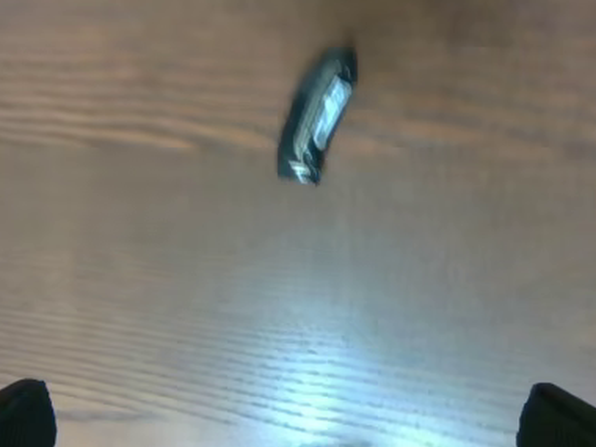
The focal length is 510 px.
Operator: What is the distance between the camera and the point at (198,157), in cm? Round it. Just the number.
Robot: 33
Operator: What's the distance to the point at (541,94) from the camera position, in cm? Round it. Just the number.
Robot: 29
Operator: Say the depth of the point at (107,320). Give it in cm. Round it. Just the number.
Robot: 34
Operator: What's the depth to the point at (361,212), in cm? Round it. Just the number.
Robot: 31
Operator: Along the viewing direction, how far away is the point at (267,428), in cm? Round it. Just the number.
Robot: 33
Operator: What's the distance to the point at (443,198) from the camera position, in cm? Round it. Just the number.
Robot: 31
Operator: In this picture, how far from the camera is the point at (432,156), in cm? Round it. Just the number.
Robot: 31
